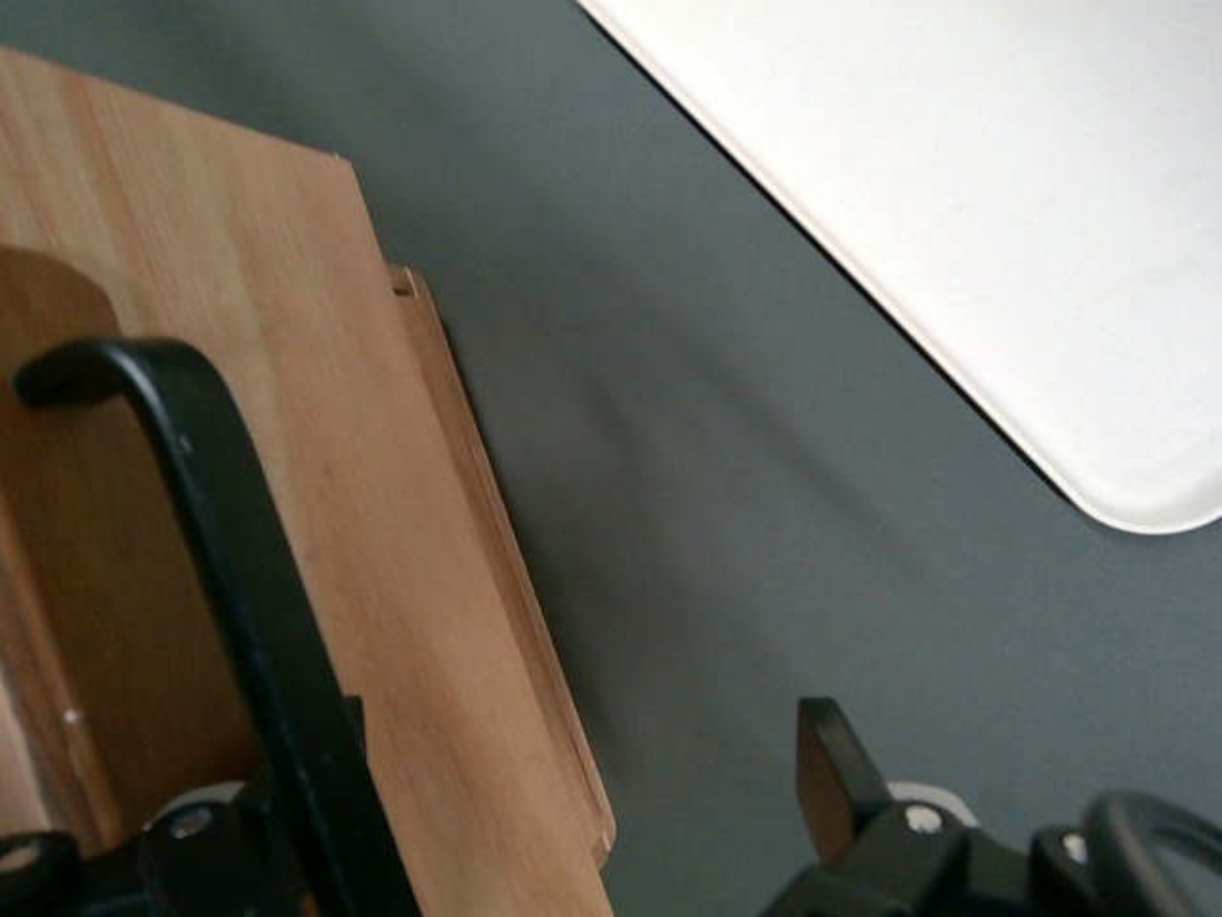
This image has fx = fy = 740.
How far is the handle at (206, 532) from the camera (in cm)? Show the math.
Real span ≈ 9.3 cm
Opposite edges: (94, 342), (404, 866)
Apparent span = sqrt((404 - 94)^2 + (866 - 342)^2) = 609 px
Distance from the camera = focal length * real span / apparent span = 740 * 9.3 / 609 = 11.3 cm
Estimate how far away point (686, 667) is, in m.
0.39
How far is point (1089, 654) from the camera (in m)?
0.31
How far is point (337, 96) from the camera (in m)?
0.41
